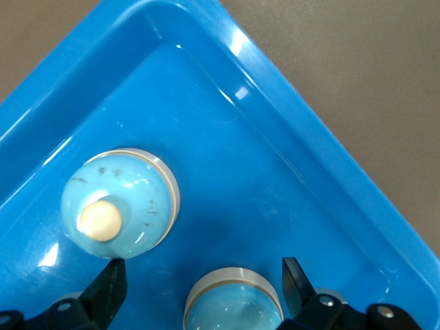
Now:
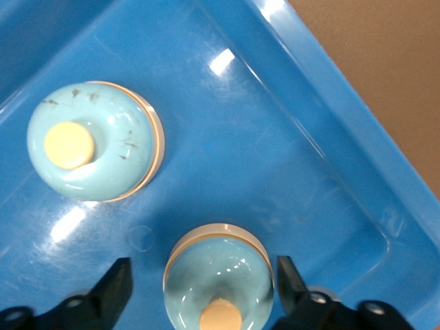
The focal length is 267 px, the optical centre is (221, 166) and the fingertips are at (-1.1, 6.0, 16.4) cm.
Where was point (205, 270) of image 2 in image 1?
[221, 317]
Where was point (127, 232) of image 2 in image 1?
[149, 277]
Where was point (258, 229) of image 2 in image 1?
[270, 271]
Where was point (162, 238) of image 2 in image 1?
[180, 282]
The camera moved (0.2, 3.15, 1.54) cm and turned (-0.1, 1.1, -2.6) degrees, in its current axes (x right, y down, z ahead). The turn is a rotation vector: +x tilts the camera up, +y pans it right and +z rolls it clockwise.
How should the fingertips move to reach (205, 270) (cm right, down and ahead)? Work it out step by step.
Match in image 1: (221, 317)
Lens distortion: small
Corrected for the turn = (221, 317) rotated by (0.1, -1.1, 2.6) degrees = (209, 316)
Parallax in y = 316 − 270 = 46 px
Pixels from centre = 316 − 166 = 150 px
Depth = (focal length × move down − pixels from centre × move ahead) / parallax = (267 × 3.15 − 150 × 1.54) / 46 = (841.05 − 231) / 46 = 610.05 / 46 = 13.3 cm
Right of the camera = (x − centre x) × depth / focal length = (205 − 221) × 13.3 / 267 = -0.8 cm
Down from the camera = (y − centre y) × depth / focal length = (270 − 166) × 13.3 / 267 = 5.2 cm
Offset = (right, down, depth) − fingertips = (-0.8, 5.2, 13.3) − (-1.1, 6.0, 16.4) = (0.3, -0.8, -3.1) cm
Would closing now pinch that exact spot? maybe
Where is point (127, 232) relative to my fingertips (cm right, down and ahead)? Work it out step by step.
Match in image 1: (149, 277)
Lens distortion: small
Corrected for the turn = (149, 277) rotated by (0.1, -1.1, 2.6) degrees = (139, 274)
Parallax in y = 274 − 232 = 42 px
Pixels from centre = 274 − 166 = 108 px
Depth = (focal length × move down − pixels from centre × move ahead) / parallax = (267 × 3.15 − 108 × 1.54) / 42 = (841.05 − 166.32) / 42 = 674.73 / 42 = 16.1 cm
Right of the camera = (x − centre x) × depth / focal length = (127 − 221) × 16.1 / 267 = -5.7 cm
Down from the camera = (y − centre y) × depth / focal length = (232 − 166) × 16.1 / 267 = 4.0 cm
Offset = (right, down, depth) − fingertips = (-5.7, 4.0, 16.1) − (-1.1, 6.0, 16.4) = (-4.6, -2.0, -0.3) cm
Would closing now pinch that exact spot? no
